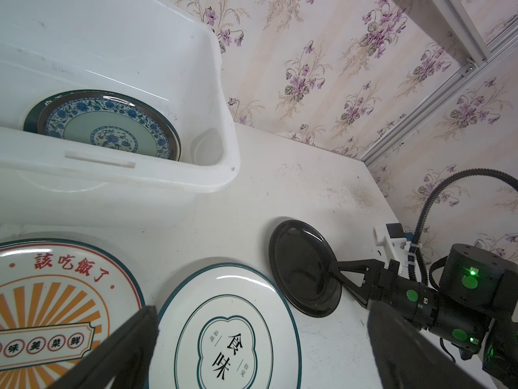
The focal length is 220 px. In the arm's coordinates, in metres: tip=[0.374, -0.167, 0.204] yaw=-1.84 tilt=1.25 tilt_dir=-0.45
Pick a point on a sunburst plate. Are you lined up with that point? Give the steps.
Sunburst plate: pixel (26, 313)
Spot straight below the gripper: (174, 368)
Gap right in the image ~ -0.131 m
Gap up in the image ~ 0.030 m
Image right, in the arm's axes = (cos(yaw), sin(yaw)) = (cos(-1.84), sin(-1.84)) = (-0.266, -0.964)
Image up, in the arm's axes = (-sin(yaw), cos(yaw)) = (0.964, -0.266)
Move = gap right * image right + gap up * image up = -0.131 * (-0.266, -0.964) + 0.030 * (0.964, -0.266) = (0.064, 0.118) m
Goal = tip + move = (0.374, -0.167) + (0.064, 0.118) = (0.438, -0.049) m
Distance to move = sqrt(0.064**2 + 0.118**2) = 0.134 m
Lined up (within 0.02 m)? 0.134 >= 0.02, so no
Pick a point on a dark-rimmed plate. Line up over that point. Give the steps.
Dark-rimmed plate: pixel (30, 114)
Spot straight below the gripper: (174, 368)
Gap right in the image ~ -0.230 m
Gap up in the image ~ 0.219 m
Image right, in the arm's axes = (cos(yaw), sin(yaw)) = (cos(-1.84), sin(-1.84)) = (-0.266, -0.964)
Image up, in the arm's axes = (-sin(yaw), cos(yaw)) = (0.964, -0.266)
Move = gap right * image right + gap up * image up = -0.230 * (-0.266, -0.964) + 0.219 * (0.964, -0.266) = (0.272, 0.163) m
Goal = tip + move = (0.374, -0.167) + (0.272, 0.163) = (0.646, -0.004) m
Distance to move = sqrt(0.272**2 + 0.163**2) = 0.317 m
Already lined up (within 0.02 m)? 0.317 >= 0.02, so no
